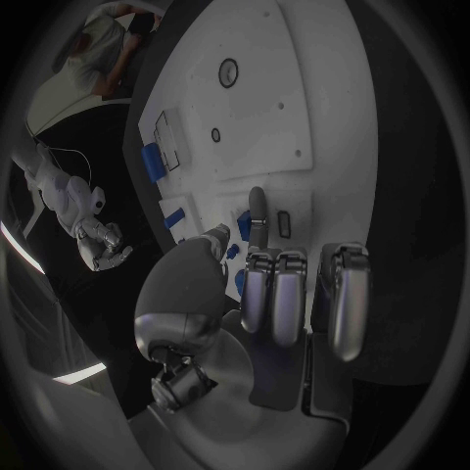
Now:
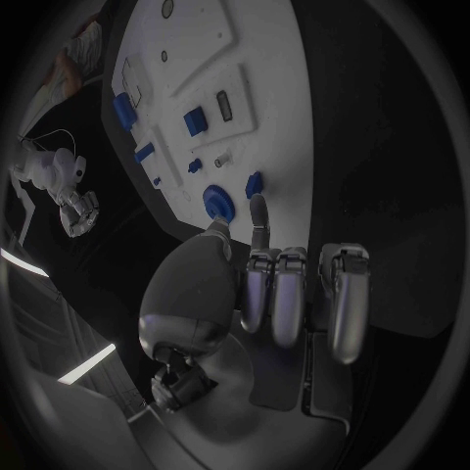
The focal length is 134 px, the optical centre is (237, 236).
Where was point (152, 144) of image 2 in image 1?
[183, 210]
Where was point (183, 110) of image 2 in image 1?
[231, 203]
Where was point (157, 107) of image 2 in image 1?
[194, 178]
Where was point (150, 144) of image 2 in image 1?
[180, 210]
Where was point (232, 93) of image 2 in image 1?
[295, 219]
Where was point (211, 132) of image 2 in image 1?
hidden
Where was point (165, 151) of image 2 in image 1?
[198, 223]
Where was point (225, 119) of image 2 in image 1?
[281, 236]
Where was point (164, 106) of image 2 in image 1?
[203, 182]
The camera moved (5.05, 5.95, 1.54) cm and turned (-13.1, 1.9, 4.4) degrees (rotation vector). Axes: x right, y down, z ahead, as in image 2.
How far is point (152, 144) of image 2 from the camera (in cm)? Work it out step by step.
Match in image 1: (183, 210)
Lens distortion: too large to triangulate
Estimated depth ≈ 20.3 cm
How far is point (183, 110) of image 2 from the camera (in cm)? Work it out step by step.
Match in image 1: (231, 203)
Lens distortion: too large to triangulate
Estimated depth ≈ 12.9 cm
